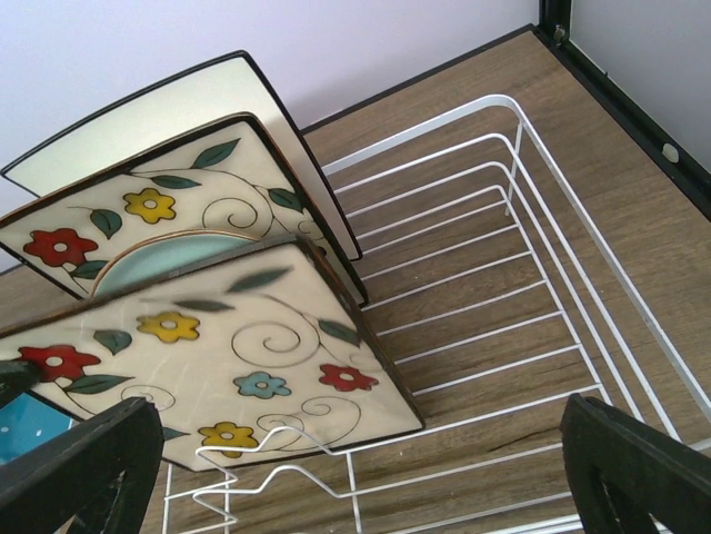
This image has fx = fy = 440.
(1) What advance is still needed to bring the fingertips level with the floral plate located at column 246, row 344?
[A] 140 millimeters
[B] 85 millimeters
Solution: A
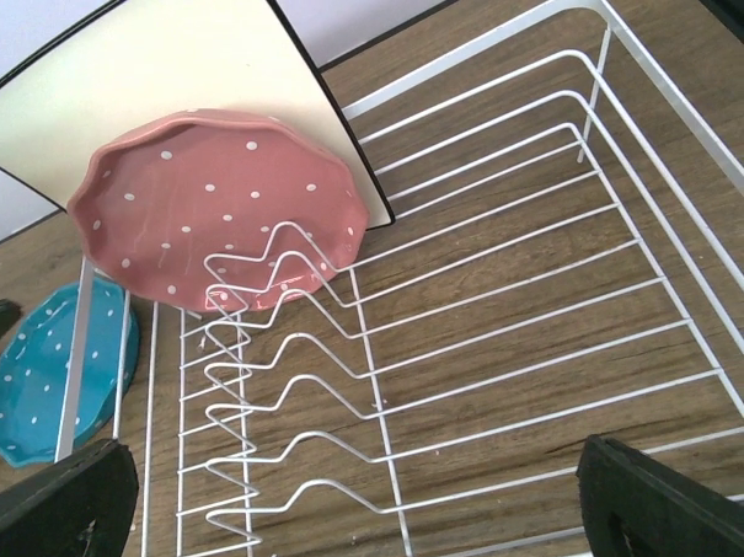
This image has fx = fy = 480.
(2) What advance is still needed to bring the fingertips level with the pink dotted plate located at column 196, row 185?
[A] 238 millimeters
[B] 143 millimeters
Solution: A
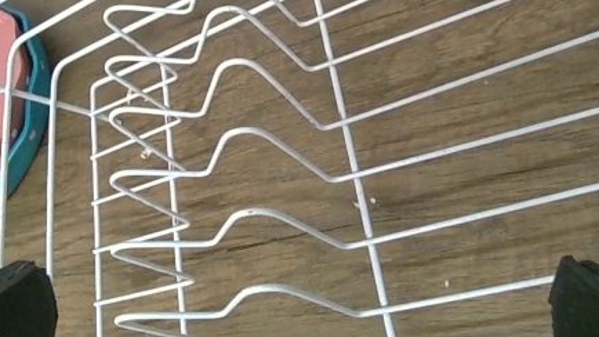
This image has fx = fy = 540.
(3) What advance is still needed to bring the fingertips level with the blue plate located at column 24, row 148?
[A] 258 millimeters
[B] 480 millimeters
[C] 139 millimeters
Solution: A
